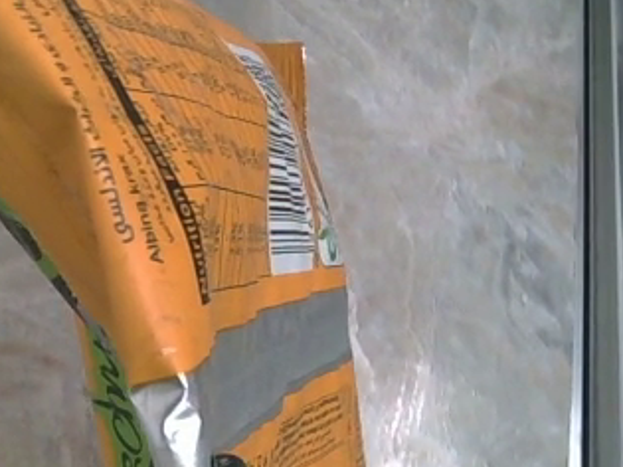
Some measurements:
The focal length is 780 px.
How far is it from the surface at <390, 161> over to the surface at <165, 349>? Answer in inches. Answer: 12.1
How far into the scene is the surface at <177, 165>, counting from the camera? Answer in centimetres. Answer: 7.2
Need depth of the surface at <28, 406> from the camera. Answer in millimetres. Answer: 253
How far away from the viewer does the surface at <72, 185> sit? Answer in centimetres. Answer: 6.4
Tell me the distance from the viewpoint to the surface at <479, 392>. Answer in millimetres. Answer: 321
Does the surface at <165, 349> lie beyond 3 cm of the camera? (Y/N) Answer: Y
